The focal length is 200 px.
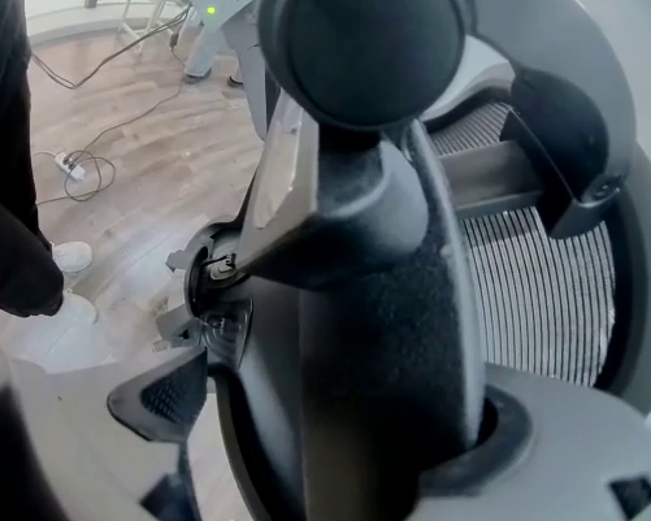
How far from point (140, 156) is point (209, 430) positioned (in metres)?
1.382

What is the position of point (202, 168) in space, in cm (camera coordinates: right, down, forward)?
(-68.4, -52.5, 91.3)

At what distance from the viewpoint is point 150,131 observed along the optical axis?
2.270 ft

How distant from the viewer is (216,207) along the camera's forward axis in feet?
3.115

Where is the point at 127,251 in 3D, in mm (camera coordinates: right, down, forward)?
(-830, -38, 592)

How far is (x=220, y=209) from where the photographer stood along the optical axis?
966mm

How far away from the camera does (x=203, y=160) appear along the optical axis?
92.5cm

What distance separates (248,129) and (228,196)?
25.42 inches

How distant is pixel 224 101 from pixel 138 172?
2.835 ft

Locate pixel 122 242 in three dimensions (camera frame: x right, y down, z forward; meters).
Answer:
(-0.854, -0.078, 0.580)

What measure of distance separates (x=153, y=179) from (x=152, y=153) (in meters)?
0.161

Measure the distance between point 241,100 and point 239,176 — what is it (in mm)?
743

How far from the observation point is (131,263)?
60.0cm

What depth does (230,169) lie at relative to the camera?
1056mm

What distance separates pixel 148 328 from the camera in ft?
1.973

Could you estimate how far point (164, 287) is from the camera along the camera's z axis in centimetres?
68.7

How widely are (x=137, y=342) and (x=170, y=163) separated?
887 mm

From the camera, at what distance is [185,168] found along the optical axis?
837 millimetres
